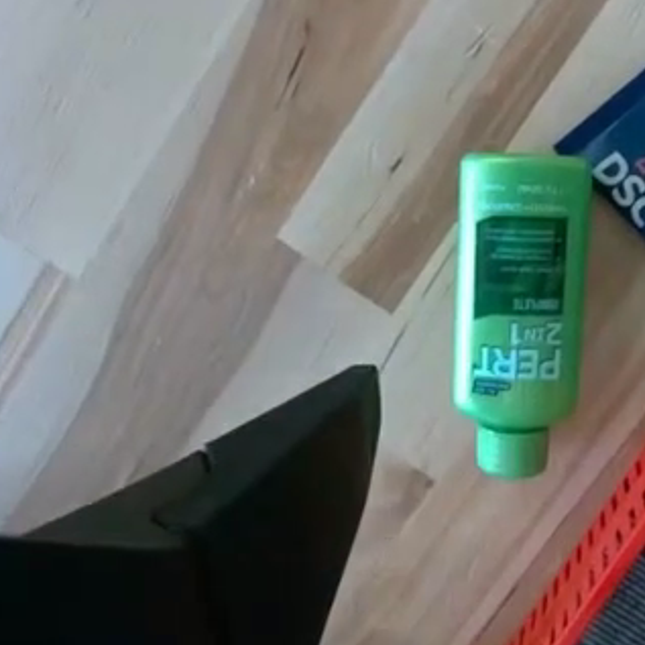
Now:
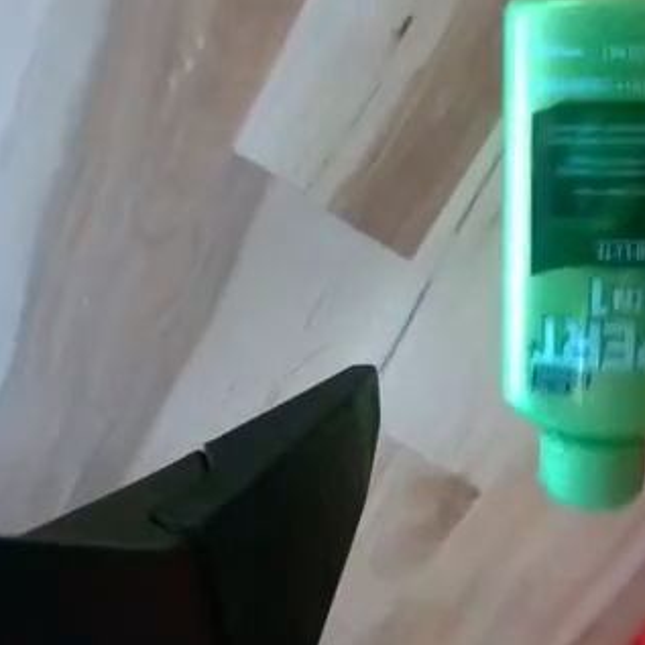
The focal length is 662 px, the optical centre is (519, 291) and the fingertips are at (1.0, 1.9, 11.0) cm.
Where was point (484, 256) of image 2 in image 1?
[442, 310]
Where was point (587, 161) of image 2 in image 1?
[508, 250]
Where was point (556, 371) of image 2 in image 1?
[489, 381]
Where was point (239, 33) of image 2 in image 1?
[288, 163]
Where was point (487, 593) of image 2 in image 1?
[440, 557]
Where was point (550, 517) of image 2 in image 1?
[486, 493]
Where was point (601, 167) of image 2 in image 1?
[517, 254]
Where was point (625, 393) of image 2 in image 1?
[533, 395]
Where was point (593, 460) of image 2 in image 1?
[513, 443]
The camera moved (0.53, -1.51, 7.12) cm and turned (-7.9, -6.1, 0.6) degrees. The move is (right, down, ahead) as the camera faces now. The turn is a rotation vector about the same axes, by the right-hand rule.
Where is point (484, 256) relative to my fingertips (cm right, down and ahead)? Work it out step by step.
In image 1: (442, 310)
Lens distortion: small
Without the rotation = (442, 310) rotated by (7.9, 6.1, -0.6) degrees = (512, 219)
Shift in y = 219 - 256 = -37 px
Pixels from centre = 219 - 291 = -72 px
Depth = (focal length × move down - pixels from centre × move ahead) / shift = (662 × (-1.51) - (-72) × 7.12) / (-37) = (-999.62 - (-512.64)) / (-37) = -486.98 / (-37) = 13.2 cm
Right of the camera = (x - centre x) × depth / focal length = (484 - 519) × 13.2 / 662 = -0.7 cm
Down from the camera = (y - centre y) × depth / focal length = (256 - 291) × 13.2 / 662 = -0.7 cm
From the fingertips = (right, down, depth) - fingertips = (-0.7, -0.7, 13.2) - (1.0, 1.9, 11.0) = (-1.7, -2.6, 2.2) cm
Between the fingers? no
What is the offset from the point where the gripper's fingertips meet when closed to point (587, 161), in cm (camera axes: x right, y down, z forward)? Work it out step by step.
In image 1: (508, 250)
Lens distortion: small
Without the rotation = (508, 250) rotated by (7.9, 6.1, -0.6) degrees = (578, 156)
Shift in x = 578 - 587 = -9 px, too small to triangulate
Estimated depth ≈ 10.8 cm
Right of the camera = (x - centre x) × depth / focal length = (587 - 519) × 10.8 / 662 = 1.1 cm
Down from the camera = (y - centre y) × depth / focal length = (161 - 291) × 10.8 / 662 = -2.1 cm
From the fingertips = (right, down, depth) - fingertips = (1.1, -2.1, 10.8) - (1.0, 1.9, 11.0) = (0.1, -4.0, -0.2) cm
Between the fingers? no
